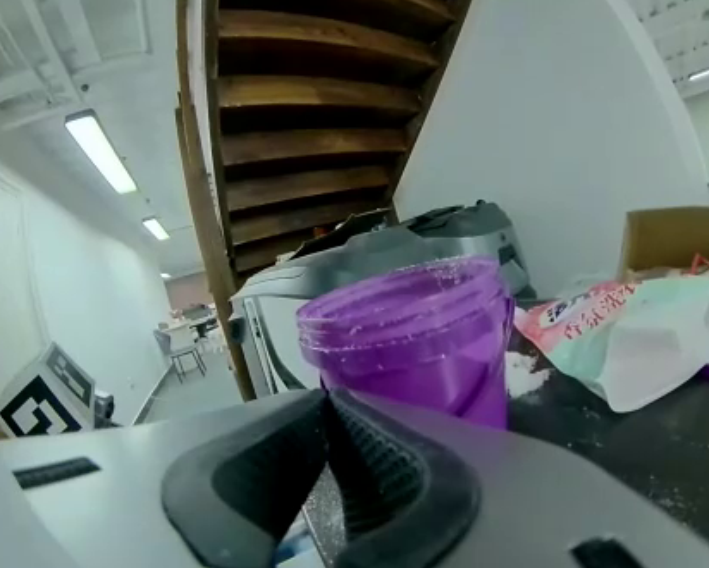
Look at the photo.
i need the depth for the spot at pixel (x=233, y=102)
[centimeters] 84.0 centimeters
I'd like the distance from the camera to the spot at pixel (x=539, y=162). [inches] 40.9 inches
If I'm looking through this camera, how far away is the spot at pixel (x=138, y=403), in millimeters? 2401 millimeters
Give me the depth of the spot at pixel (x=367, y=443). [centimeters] 8.7 centimeters
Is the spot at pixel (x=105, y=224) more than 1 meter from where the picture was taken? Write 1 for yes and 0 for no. 1
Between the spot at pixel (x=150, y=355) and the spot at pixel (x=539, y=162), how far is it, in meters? 4.636 meters
